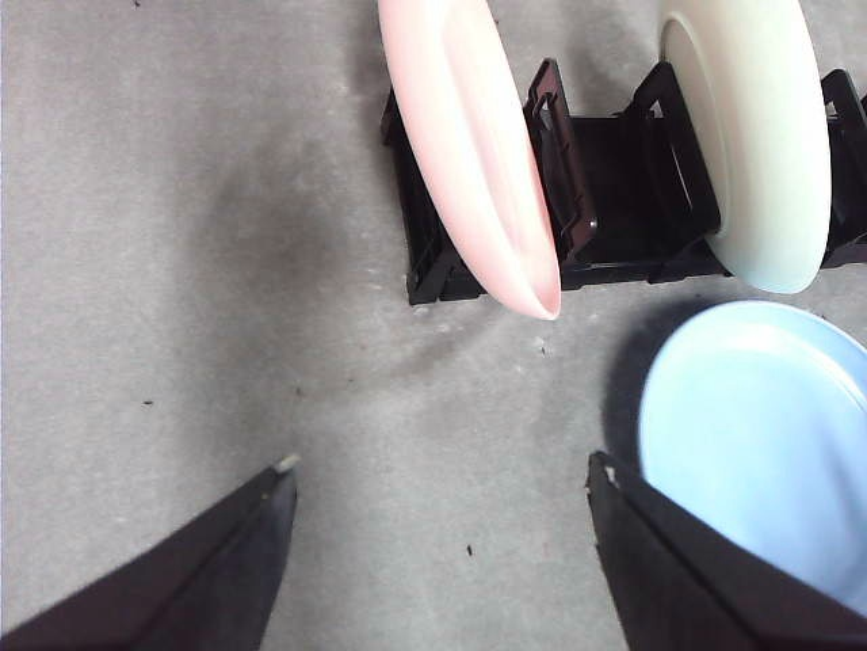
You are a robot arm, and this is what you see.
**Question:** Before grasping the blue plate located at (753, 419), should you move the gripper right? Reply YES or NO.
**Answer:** YES

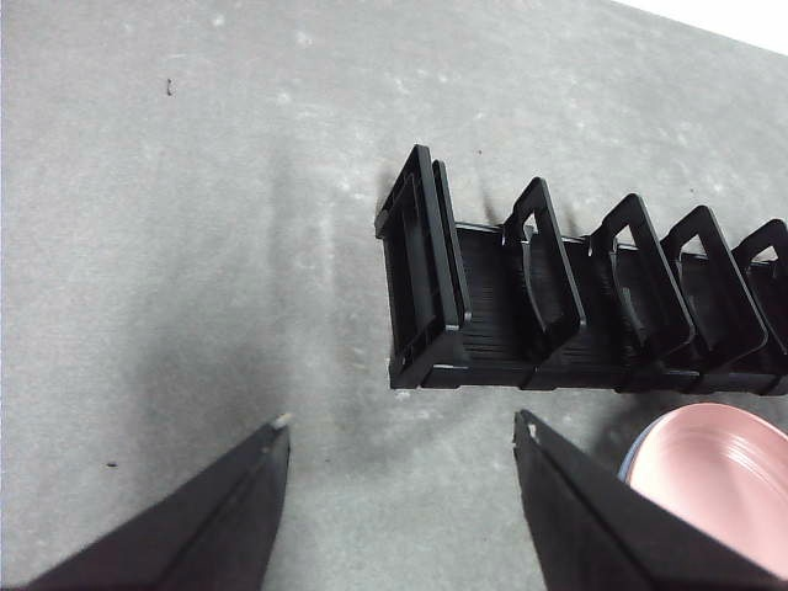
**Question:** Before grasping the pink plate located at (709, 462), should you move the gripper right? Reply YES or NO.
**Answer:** YES

